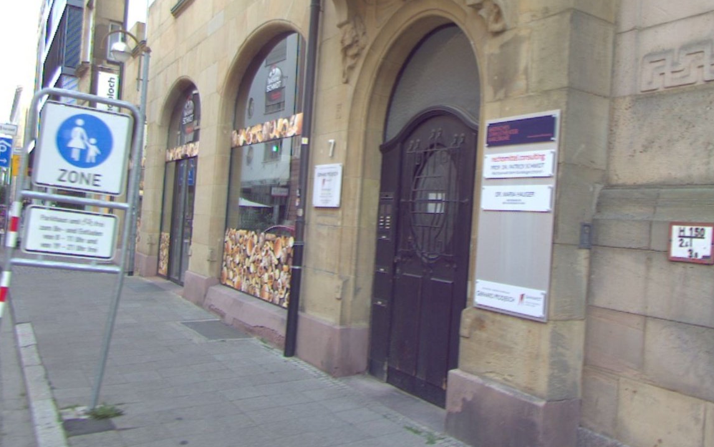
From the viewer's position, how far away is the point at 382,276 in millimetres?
5435

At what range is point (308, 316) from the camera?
6118 millimetres

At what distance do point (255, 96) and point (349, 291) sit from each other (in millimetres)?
4750

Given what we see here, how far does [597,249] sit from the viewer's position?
11.8ft

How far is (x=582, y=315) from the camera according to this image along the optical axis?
11.9 feet

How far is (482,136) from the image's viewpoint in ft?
13.1

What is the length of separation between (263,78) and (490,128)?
15.4ft

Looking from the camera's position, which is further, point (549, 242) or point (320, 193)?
point (320, 193)

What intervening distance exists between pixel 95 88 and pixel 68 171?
13.4 meters

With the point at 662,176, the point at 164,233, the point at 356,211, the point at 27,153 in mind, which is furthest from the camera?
the point at 164,233

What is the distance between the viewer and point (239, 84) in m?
9.29

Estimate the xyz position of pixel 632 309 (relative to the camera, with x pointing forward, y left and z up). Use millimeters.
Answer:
(3337, -1519, -453)

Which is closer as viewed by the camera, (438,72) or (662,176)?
(662,176)

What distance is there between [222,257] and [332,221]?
3.84 meters

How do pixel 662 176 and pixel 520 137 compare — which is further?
pixel 520 137

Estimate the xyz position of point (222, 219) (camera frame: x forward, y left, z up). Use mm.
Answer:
(9305, 2017, 61)

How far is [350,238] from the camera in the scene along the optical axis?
5.69m

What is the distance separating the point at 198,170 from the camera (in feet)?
31.9

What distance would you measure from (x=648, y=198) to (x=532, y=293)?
32.4 inches

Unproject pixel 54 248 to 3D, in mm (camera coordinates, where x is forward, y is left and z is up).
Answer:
(4448, 2149, -168)

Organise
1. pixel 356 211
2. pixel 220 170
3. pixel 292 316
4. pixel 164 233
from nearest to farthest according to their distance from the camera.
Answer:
1. pixel 356 211
2. pixel 292 316
3. pixel 220 170
4. pixel 164 233

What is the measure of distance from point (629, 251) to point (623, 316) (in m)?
0.35

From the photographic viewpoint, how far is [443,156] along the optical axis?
4805 millimetres
